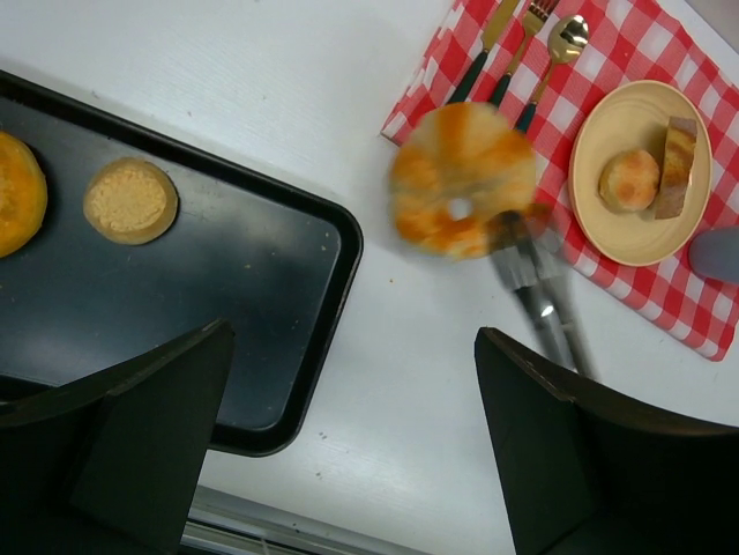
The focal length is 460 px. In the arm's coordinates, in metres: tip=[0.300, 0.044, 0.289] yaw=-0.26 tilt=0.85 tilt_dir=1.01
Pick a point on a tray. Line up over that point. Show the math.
Tray: at (258, 253)
Going straight down, the gripper lands at: (268, 276)
Offset right in the picture ≈ -0.009 m
Offset up in the picture ≈ 0.020 m
Picture right, in the arm's axes = (cos(yaw), sin(yaw)) = (cos(-0.26), sin(-0.26)) = (0.966, -0.257)
Picture up, in the arm's axes = (-sin(yaw), cos(yaw)) = (0.257, 0.966)
Move = offset right × picture right + offset up × picture up = -0.009 × (0.966, -0.257) + 0.020 × (0.257, 0.966) = (-0.004, 0.022) m
Target = tip + move = (0.300, 0.044) + (-0.004, 0.022) = (0.296, 0.066) m
Distance to move = √((-0.004)² + 0.022²) = 0.022 m
Lined up to begin with (within 0.02 m)? 0.022 ≥ 0.02, so no
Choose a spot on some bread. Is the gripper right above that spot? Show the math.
Bread: at (129, 202)
Going straight down, the gripper lands at: (268, 276)
Offset right in the picture ≈ -0.106 m
Offset up in the picture ≈ 0.060 m
Picture right, in the arm's axes = (cos(yaw), sin(yaw)) = (cos(-0.26), sin(-0.26)) = (0.966, -0.257)
Picture up, in the arm's axes = (-sin(yaw), cos(yaw)) = (0.257, 0.966)
Move = offset right × picture right + offset up × picture up = -0.106 × (0.966, -0.257) + 0.060 × (0.257, 0.966) = (-0.087, 0.085) m
Target = tip + move = (0.300, 0.044) + (-0.087, 0.085) = (0.213, 0.129) m
Distance to move = √((-0.087)² + 0.085²) = 0.122 m
Lined up (within 0.02 m)? 0.122 ≥ 0.02, so no
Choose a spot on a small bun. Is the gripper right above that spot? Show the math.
Small bun: at (629, 178)
Going straight down, the gripper lands at: (268, 276)
Offset right in the picture ≈ 0.368 m
Offset up in the picture ≈ 0.099 m
Picture right, in the arm's axes = (cos(yaw), sin(yaw)) = (cos(-0.26), sin(-0.26)) = (0.966, -0.257)
Picture up, in the arm's axes = (-sin(yaw), cos(yaw)) = (0.257, 0.966)
Move = offset right × picture right + offset up × picture up = 0.368 × (0.966, -0.257) + 0.099 × (0.257, 0.966) = (0.381, 0.001) m
Target = tip + move = (0.300, 0.044) + (0.381, 0.001) = (0.681, 0.045) m
Distance to move = √(0.381² + 0.001²) = 0.381 m
Lined up (within 0.02 m)? 0.381 ≥ 0.02, so no
